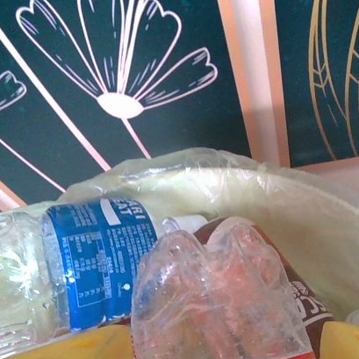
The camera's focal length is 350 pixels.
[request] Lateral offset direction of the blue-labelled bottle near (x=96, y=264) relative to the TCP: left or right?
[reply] Left
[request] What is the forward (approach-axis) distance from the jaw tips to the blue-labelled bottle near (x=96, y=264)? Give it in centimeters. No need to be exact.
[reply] 6 cm
